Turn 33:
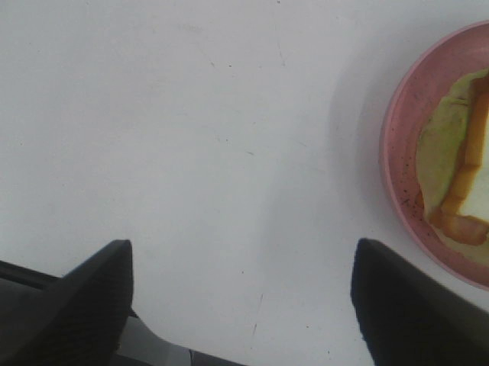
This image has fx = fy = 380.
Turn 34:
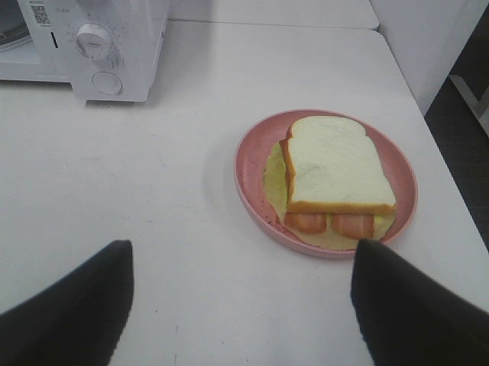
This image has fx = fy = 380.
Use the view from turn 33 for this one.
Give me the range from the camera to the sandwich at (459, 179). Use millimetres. 273
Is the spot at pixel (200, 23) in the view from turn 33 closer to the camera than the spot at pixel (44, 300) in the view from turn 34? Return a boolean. false
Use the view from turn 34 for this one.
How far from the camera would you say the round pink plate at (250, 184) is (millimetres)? 442
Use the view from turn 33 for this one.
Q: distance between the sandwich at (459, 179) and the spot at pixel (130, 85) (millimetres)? 265
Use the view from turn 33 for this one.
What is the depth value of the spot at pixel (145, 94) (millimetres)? 323
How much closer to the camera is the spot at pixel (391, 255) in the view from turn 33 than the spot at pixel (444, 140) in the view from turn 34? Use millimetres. 1515
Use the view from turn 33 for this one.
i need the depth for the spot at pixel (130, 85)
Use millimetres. 324
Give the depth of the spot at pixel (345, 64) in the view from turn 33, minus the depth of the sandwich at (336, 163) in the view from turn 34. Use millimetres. -84
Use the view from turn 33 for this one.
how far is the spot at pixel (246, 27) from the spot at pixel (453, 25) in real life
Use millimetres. 177
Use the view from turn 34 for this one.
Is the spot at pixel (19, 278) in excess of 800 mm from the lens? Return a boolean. false
